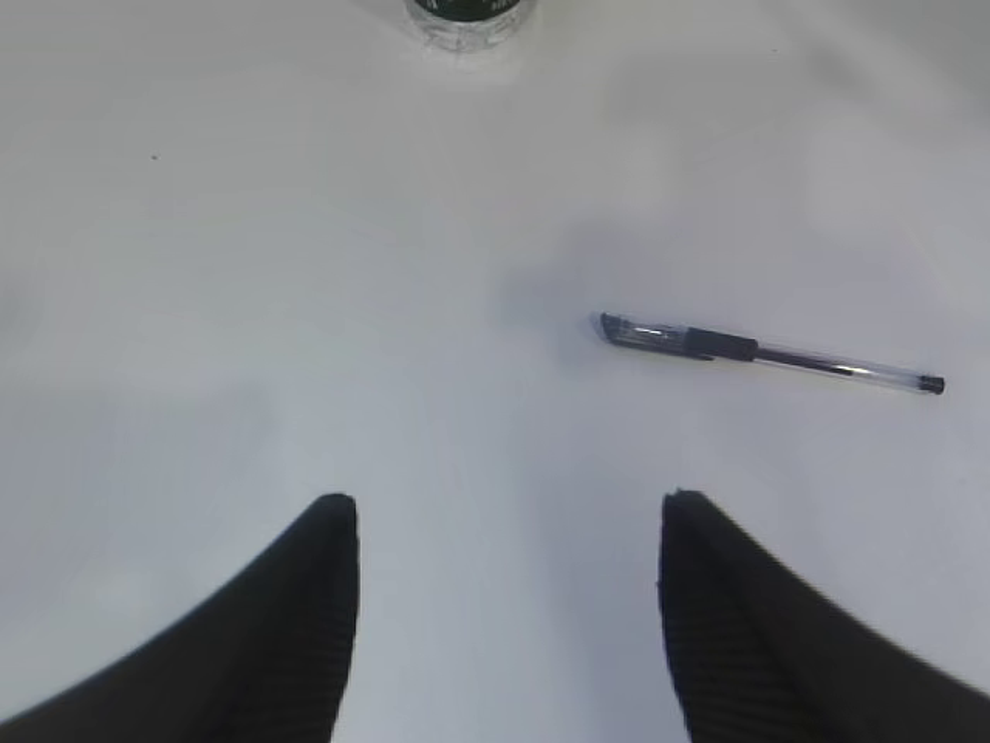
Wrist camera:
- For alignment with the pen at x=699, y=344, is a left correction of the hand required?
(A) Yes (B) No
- B
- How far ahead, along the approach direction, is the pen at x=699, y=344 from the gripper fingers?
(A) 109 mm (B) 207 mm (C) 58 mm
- B
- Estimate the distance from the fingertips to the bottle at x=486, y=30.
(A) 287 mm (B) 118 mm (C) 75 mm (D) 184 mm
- A
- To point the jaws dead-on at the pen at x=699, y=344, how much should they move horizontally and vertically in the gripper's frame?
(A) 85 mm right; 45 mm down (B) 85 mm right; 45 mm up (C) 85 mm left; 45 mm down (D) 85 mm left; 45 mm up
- A
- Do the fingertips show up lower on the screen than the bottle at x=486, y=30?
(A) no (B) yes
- B
